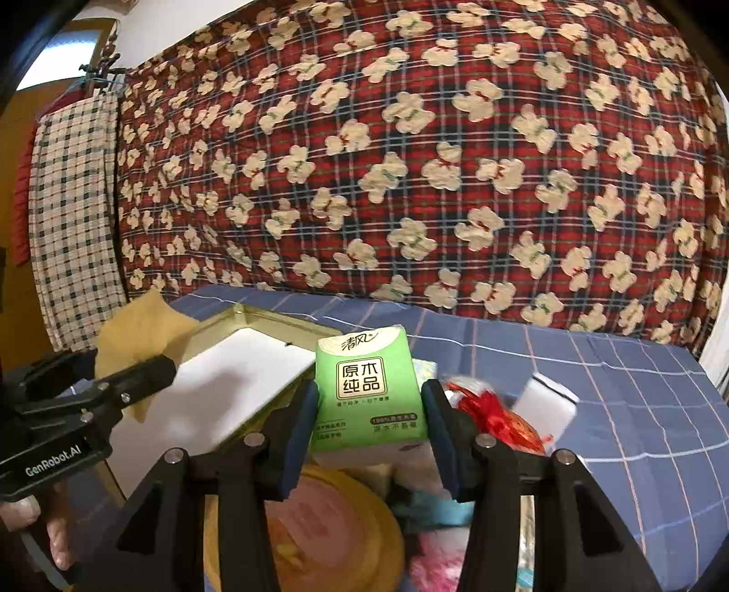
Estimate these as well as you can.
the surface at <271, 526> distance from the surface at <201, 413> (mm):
177
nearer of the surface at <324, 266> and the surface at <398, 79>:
surface at <398, 79>
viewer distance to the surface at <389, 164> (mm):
385
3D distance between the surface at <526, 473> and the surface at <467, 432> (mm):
25
